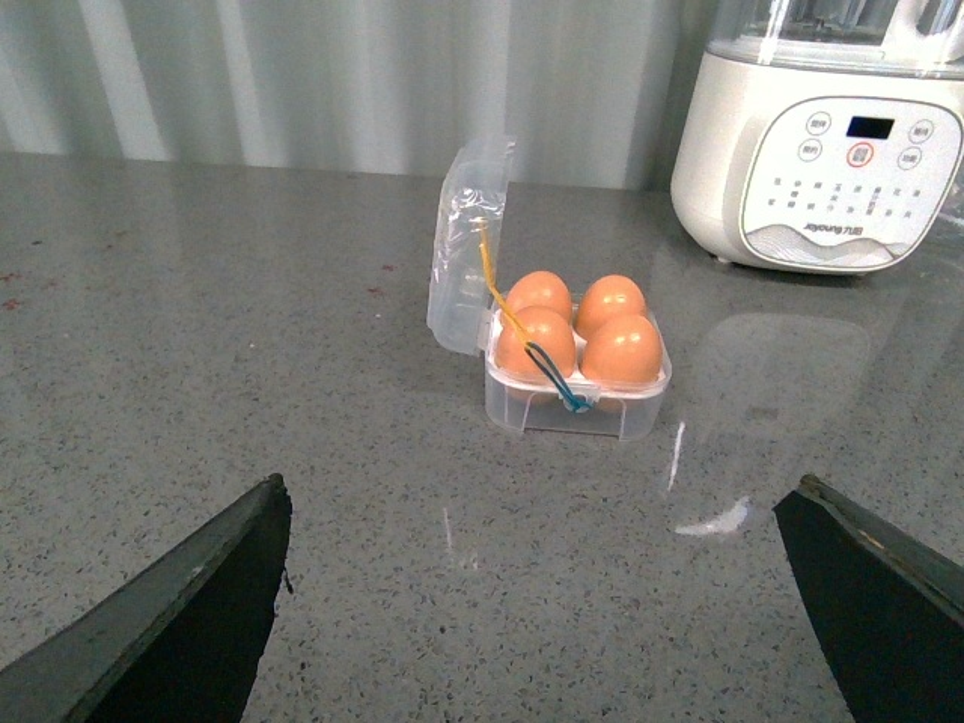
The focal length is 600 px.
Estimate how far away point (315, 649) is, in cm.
21.6
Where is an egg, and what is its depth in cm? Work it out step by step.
Location: (613, 297)
Edges: (576, 316), (640, 289)
Span in pixels = sqrt((640 - 576)^2 + (316 - 289)^2) = 69 px
Actual span ≈ 4.0 cm
Depth = focal length * actual span / span in pixels = 600 * 4.0 / 69 = 34.8 cm
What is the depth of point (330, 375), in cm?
36.5
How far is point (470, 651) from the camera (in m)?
0.218
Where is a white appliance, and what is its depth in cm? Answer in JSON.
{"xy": [818, 161], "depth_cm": 45.2}
